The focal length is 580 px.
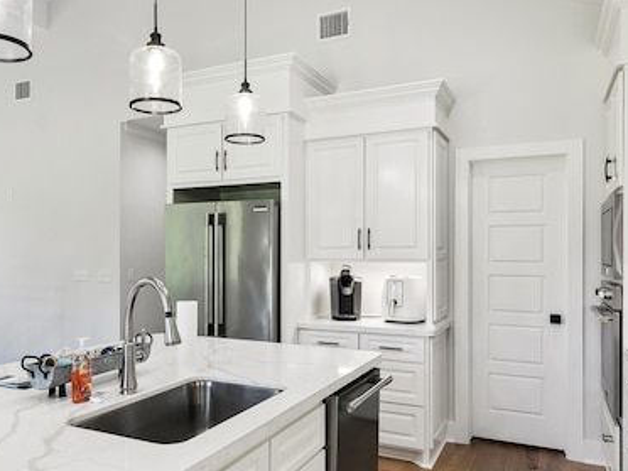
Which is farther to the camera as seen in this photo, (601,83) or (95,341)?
(95,341)

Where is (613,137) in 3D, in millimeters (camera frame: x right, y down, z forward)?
(1622, -529, 3403)

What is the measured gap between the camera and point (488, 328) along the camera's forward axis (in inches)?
172

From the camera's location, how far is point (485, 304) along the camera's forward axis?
173 inches

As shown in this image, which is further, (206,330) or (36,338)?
(36,338)

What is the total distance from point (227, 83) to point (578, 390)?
3240mm

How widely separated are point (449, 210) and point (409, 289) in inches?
28.0

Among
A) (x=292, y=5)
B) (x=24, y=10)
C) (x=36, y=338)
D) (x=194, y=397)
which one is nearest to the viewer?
(x=24, y=10)

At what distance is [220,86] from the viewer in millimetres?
4238

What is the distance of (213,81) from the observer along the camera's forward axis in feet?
14.0

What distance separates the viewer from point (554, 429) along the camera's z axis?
418 centimetres

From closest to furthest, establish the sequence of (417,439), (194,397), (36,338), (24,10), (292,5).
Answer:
(24,10)
(194,397)
(417,439)
(292,5)
(36,338)

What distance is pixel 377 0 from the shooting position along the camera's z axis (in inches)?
180

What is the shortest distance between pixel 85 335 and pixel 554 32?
468 cm

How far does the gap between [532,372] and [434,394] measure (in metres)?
0.79

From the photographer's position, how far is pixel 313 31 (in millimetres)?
4768

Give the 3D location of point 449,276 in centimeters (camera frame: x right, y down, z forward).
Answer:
(100, 31, 444)

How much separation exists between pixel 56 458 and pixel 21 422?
31 cm

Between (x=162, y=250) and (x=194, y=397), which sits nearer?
(x=194, y=397)

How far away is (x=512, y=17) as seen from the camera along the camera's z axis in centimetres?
426

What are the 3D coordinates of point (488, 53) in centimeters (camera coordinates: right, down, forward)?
(121, -128, 432)

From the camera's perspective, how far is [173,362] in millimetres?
2287

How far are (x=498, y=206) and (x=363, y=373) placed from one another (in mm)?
2382
